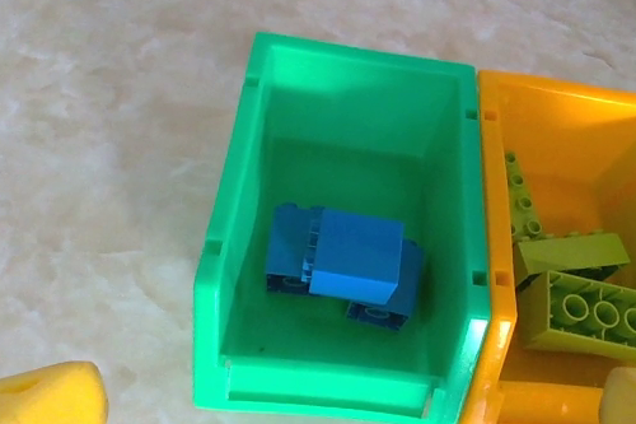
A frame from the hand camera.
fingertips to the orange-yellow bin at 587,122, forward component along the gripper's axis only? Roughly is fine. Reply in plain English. Only counting the approach direction, the orange-yellow bin at 587,122 is forward of the fingertip plane by 21 centimeters.
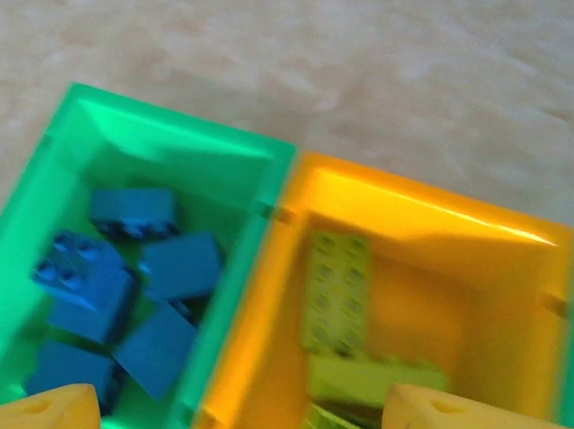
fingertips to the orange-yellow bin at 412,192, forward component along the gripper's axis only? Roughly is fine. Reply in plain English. Only counting the approach direction, the orange-yellow bin at 412,192 is forward of the fingertip plane by 11 centimeters.
